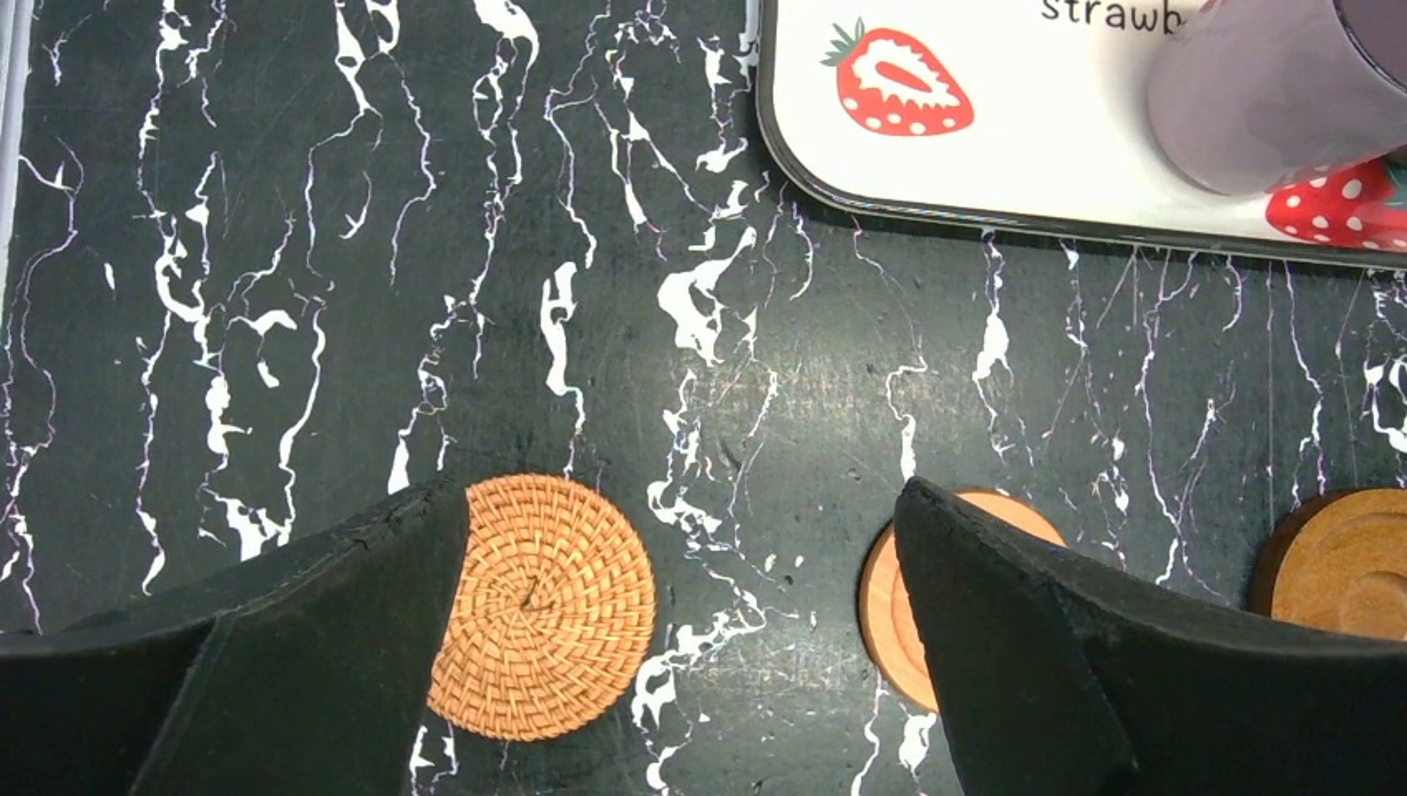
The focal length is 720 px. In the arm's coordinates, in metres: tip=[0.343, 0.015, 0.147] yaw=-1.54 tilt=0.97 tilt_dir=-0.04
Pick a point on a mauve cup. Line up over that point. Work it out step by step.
Mauve cup: at (1276, 92)
Where the gripper would land: (650, 479)
Error right in the picture ≈ 0.214 m
Error up in the picture ≈ 0.136 m
Picture right, in the arm's axes = (cos(yaw), sin(yaw)) = (cos(-1.54), sin(-1.54)) = (0.031, -1.000)
Picture up, in the arm's axes = (-sin(yaw), cos(yaw)) = (1.000, 0.031)
Move = error right * picture right + error up * picture up = 0.214 * (0.031, -1.000) + 0.136 * (1.000, 0.031) = (0.143, -0.210) m
New position = tip + move = (0.343, 0.015) + (0.143, -0.210) = (0.486, -0.195) m
Length of the move = sqrt(0.143^2 + (-0.210)^2) = 0.254 m
Lined up already (within 0.02 m)? 0.254 >= 0.02, so no
